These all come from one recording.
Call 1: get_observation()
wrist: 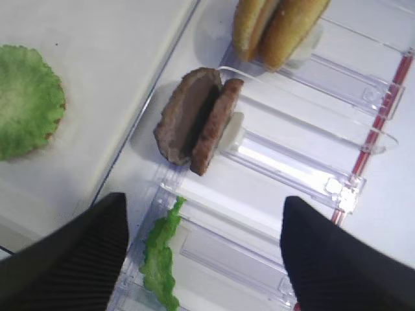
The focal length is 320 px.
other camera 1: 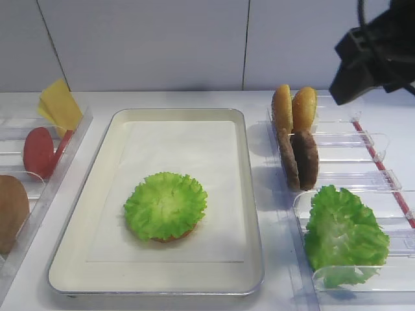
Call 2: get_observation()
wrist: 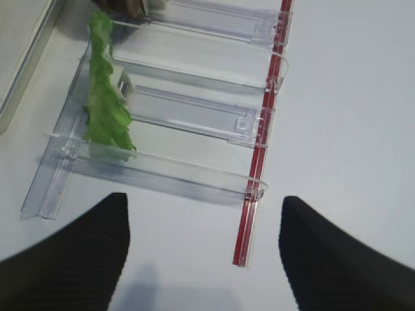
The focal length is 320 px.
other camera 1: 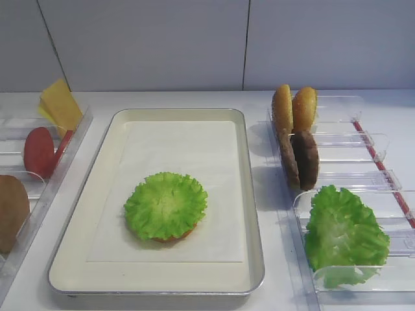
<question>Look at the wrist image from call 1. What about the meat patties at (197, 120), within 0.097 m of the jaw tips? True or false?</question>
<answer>false</answer>
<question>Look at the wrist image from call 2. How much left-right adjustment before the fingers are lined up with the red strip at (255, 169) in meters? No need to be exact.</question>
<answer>For the red strip at (255, 169): 0.04 m to the right.</answer>
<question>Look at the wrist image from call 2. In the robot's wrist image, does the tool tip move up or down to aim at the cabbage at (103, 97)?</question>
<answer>Shift up.</answer>
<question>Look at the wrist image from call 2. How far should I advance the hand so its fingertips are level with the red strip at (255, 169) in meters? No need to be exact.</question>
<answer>Close to 0.15 m.</answer>
